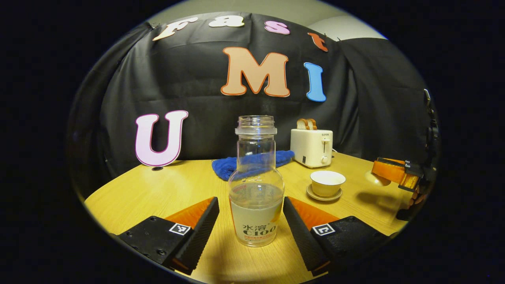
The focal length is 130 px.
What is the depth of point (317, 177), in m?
0.25
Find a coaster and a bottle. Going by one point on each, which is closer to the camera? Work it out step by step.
Coaster: pixel (313, 194), depth ≈ 23.4 cm
Bottle: pixel (255, 182), depth ≈ 10.5 cm
Comparison: 10.5 < 23.4
Closer to the camera: bottle
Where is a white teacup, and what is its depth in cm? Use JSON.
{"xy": [328, 180], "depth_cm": 23.9}
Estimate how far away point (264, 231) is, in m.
0.11
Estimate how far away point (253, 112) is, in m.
0.58
